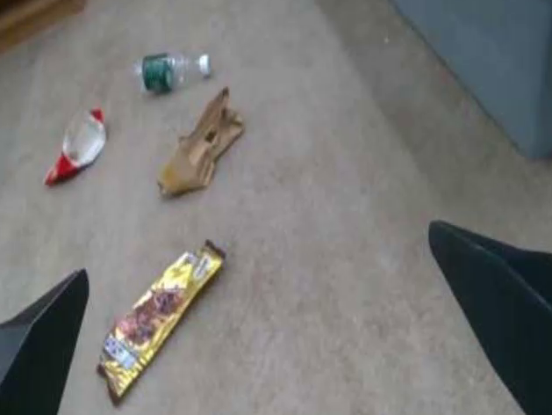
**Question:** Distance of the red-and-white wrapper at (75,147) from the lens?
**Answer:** Approximately 0.834 metres.

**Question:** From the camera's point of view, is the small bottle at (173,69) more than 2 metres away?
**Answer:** No

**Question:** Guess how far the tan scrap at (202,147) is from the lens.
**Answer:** Depth: 0.719 metres.

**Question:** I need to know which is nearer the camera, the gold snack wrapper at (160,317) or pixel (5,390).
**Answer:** Going with pixel (5,390).

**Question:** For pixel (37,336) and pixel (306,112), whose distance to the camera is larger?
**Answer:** Pixel (306,112) is the farther one.

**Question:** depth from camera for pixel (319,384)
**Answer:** 0.485 metres from the camera.

